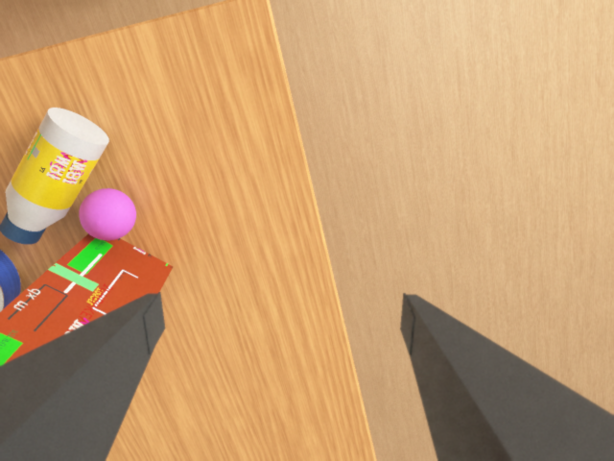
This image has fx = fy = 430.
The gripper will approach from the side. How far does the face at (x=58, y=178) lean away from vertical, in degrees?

63

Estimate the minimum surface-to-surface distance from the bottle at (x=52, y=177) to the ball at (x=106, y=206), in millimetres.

6

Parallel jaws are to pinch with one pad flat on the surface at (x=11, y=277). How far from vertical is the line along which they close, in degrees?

90

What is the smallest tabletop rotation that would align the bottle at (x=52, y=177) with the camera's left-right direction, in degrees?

53

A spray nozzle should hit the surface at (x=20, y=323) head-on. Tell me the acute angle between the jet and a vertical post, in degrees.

90

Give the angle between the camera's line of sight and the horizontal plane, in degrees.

68

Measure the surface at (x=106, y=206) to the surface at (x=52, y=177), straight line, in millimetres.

43

